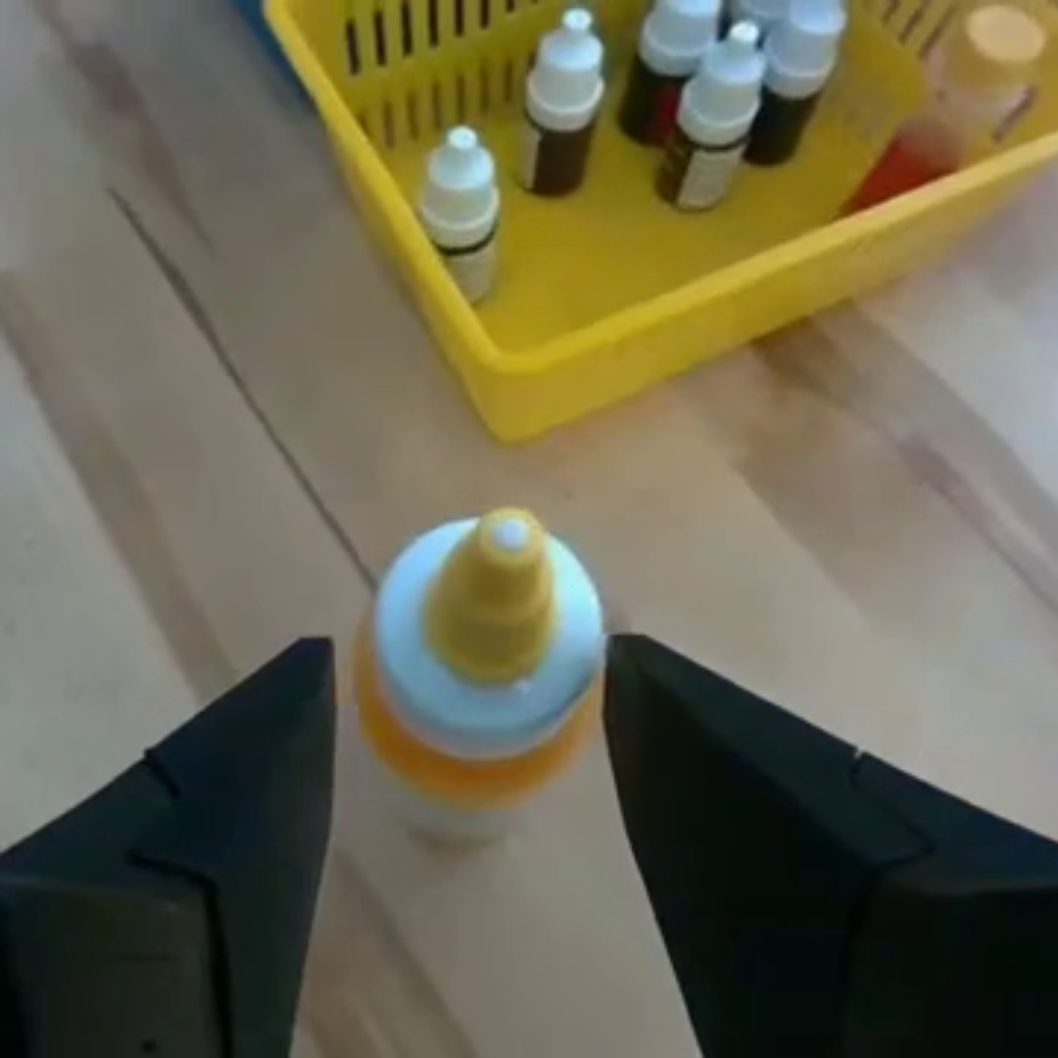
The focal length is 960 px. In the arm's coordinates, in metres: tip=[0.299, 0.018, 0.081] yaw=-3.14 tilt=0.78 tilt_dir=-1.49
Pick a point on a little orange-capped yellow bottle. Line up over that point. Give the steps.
Little orange-capped yellow bottle: pixel (480, 650)
Spot straight below the gripper: (493, 687)
Error right in the image ≈ -0.001 m
Error up in the image ≈ 0.002 m
Image right, in the arm's axes = (cos(yaw), sin(yaw)) = (cos(-3.14), sin(-3.14)) = (-1.000, -0.002)
Image up, in the arm's axes = (-sin(yaw), cos(yaw)) = (0.002, -1.000)
Move = error right · image right + error up · image up = -0.001 · (-1.000, -0.002) + 0.002 · (0.002, -1.000) = (0.001, -0.002) m
Goal = tip + move = (0.299, 0.018) + (0.001, -0.002) = (0.300, 0.016) m
Length of the move = √(0.001² + (-0.002)²) = 0.002 m
Lined up to begin with (within 0.02 m)? 0.002 < 0.02, so yes
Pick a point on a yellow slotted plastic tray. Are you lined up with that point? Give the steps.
Yellow slotted plastic tray: pixel (645, 324)
Spot straight below the gripper: (493, 687)
Error right in the image ≈ 0.032 m
Error up in the image ≈ 0.079 m
Image right, in the arm's axes = (cos(yaw), sin(yaw)) = (cos(-3.14), sin(-3.14)) = (-1.000, -0.002)
Image up, in the arm's axes = (-sin(yaw), cos(yaw)) = (0.002, -1.000)
Move = error right · image right + error up · image up = 0.032 · (-1.000, -0.002) + 0.079 · (0.002, -1.000) = (-0.032, -0.079) m
Goal = tip + move = (0.299, 0.018) + (-0.032, -0.079) = (0.267, -0.061) m
Length of the move = √((-0.032)² + (-0.079)²) = 0.085 m
Lined up (within 0.02 m)? 0.085 ≥ 0.02, so no
